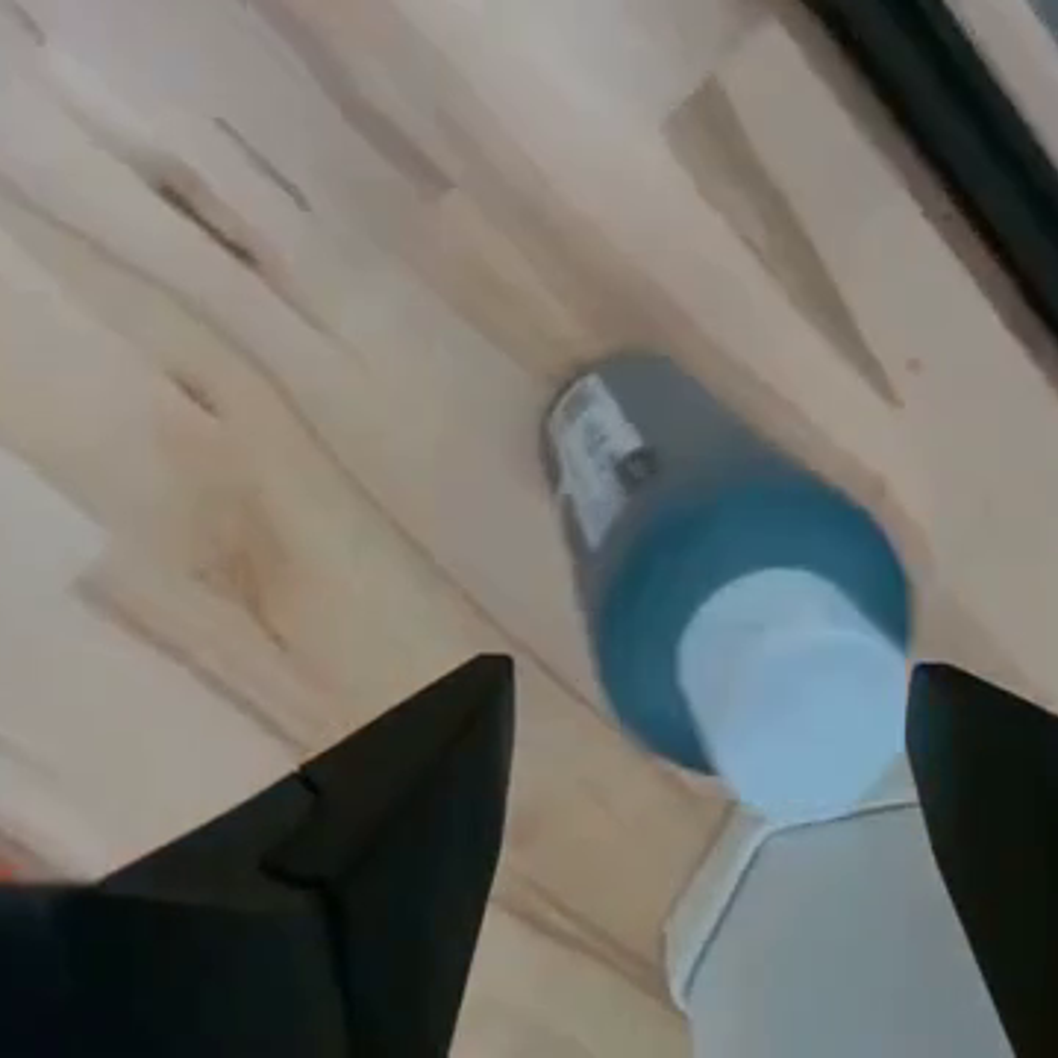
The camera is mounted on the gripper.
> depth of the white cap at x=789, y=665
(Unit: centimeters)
10.7
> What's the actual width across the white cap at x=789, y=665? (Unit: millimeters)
29
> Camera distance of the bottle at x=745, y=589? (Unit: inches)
4.7
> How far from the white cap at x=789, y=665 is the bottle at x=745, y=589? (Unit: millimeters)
15
